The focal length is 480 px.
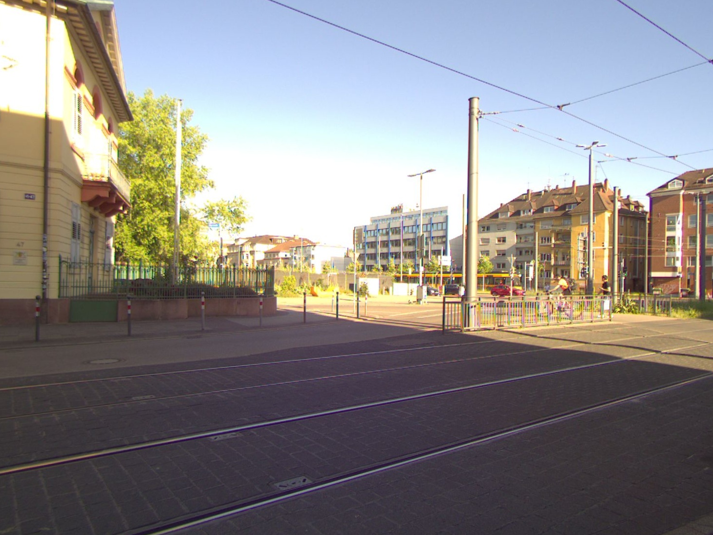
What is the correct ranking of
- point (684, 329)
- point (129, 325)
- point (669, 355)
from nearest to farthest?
point (669, 355) → point (129, 325) → point (684, 329)

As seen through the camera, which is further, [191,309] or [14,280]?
[191,309]

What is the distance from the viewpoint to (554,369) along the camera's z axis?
765cm

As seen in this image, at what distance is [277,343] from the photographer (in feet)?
34.3

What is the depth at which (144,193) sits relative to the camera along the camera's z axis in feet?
164

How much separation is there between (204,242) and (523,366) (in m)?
55.5

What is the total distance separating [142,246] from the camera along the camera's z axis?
5351 centimetres

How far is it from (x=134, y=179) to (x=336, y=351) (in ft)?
152

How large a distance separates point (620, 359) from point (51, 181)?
48.6 ft

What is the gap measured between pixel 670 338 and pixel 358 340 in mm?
7787

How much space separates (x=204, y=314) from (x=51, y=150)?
6550mm

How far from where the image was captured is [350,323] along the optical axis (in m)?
15.3

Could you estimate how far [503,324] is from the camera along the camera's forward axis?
1470 cm

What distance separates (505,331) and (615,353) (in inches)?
140

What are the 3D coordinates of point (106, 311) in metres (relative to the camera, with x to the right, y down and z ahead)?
(-7.68, 1.30, 14.36)

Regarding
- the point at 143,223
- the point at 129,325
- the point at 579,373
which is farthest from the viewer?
the point at 143,223

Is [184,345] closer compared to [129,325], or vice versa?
[184,345]

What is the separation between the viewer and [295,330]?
13065 mm

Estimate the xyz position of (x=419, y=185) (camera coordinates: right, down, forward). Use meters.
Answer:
(4.34, -5.48, 33.99)

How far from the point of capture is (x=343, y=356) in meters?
8.40

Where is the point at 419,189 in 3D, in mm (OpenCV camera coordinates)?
(4335, -5188, 34013)

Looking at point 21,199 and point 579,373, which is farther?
point 21,199

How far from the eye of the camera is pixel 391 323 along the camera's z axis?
1537cm
